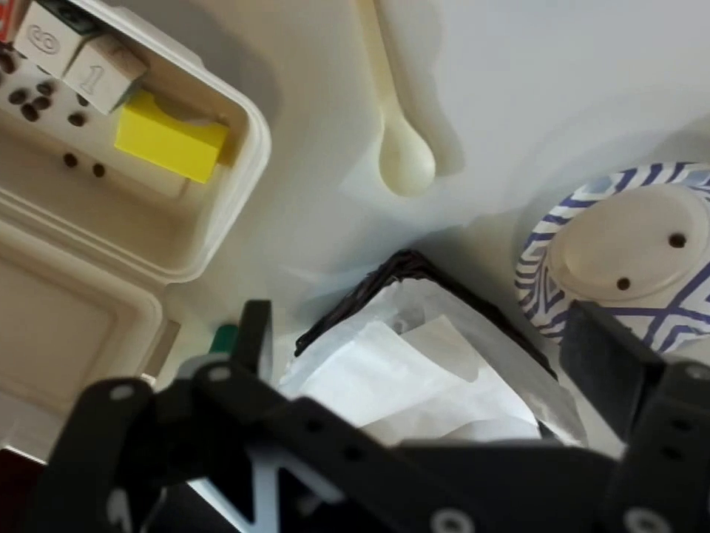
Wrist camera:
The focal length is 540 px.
the white folded napkin at (353, 363) / the pale spoon at (401, 152) distance (millimetres) = 137
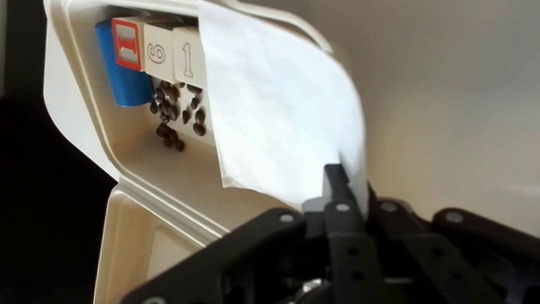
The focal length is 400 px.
the blue cylinder at (127, 86) / the open takeaway pack at (174, 168) distance (millimetres) = 76
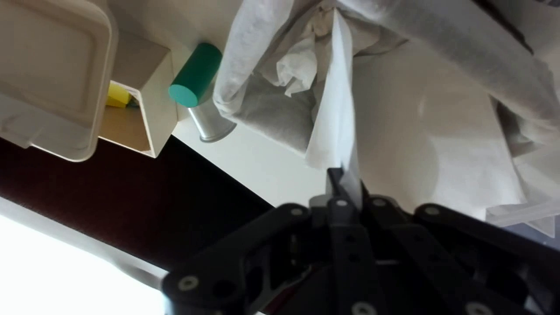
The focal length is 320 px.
the small pale box at (151, 96) / the white-lined brown basket at (243, 52) distance (millimetres) = 171
